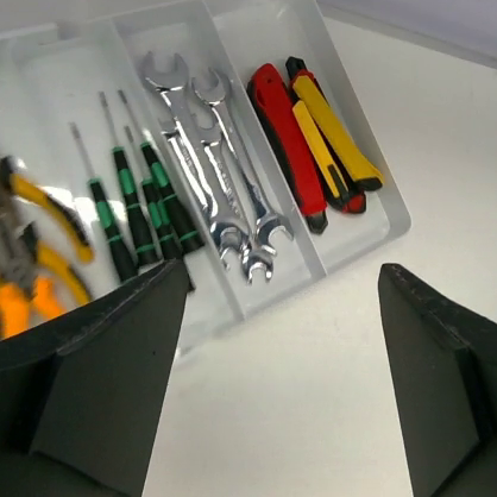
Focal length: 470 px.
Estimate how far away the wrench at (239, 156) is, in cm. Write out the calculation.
Physical span ~ 13.9 cm
Opposite edges: (210, 86), (272, 233)
Span in the image = sqrt((272 - 210)**2 + (233 - 86)**2) = 160 px
Distance = focal length * physical span / span in the image = 470 * 13.9 / 160 = 40.8 cm
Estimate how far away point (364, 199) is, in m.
0.438
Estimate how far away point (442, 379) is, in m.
0.086
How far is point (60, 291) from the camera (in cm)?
34.1
